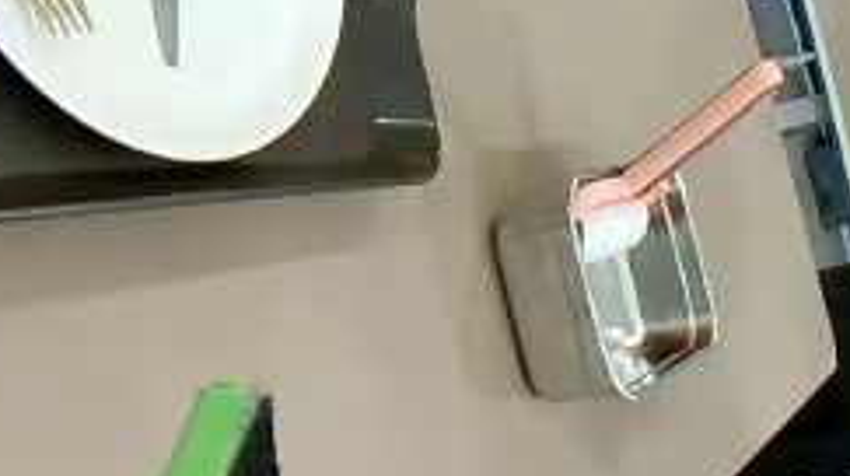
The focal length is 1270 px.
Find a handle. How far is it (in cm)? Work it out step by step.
Position in the image: (645, 176)
Endpoints: (627, 191), (774, 67)
Size in the image = sqrt((774 - 627)^2 + (191 - 67)^2) = 192 px
True size: about 10.8 cm
Depth = focal length * true size / size in the image = 1270 * 10.8 / 192 = 71.4 cm
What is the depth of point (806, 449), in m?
2.188
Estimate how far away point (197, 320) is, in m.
0.458
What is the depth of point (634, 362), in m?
0.786
